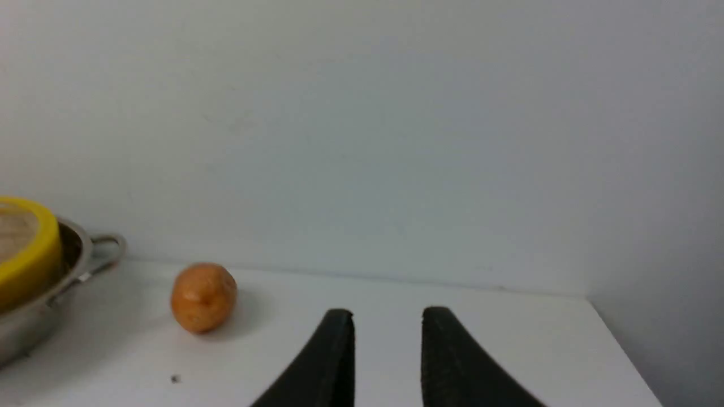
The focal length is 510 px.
How much more remote from the camera is the point at x=530, y=276 than the pot at x=33, y=321 in mm? Roughly is fine.
=> about 190 millimetres
distance the point at x=197, y=81 and the point at x=530, y=276
(Unit: mm) Roughly is fine.
=> about 445 millimetres
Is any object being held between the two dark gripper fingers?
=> No, nothing is held.
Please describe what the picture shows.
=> The picture shows a white surface against a plain pale wall, with a rounded orange-brown object and a partly visible grey vessel holding a yellow-rimmed item on the left, and two dark gripper fingers at the bottom.
From this vantage point, how far off is the point at x=286, y=217 in mm? Roughly is fine.
=> about 612 millimetres
Let me check the distance from the point at x=601, y=78 to the pot at x=33, y=321. (Unit: mm) Roughly is fine.
=> about 573 millimetres
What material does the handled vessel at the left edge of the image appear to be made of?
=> It appears to be made of metal.
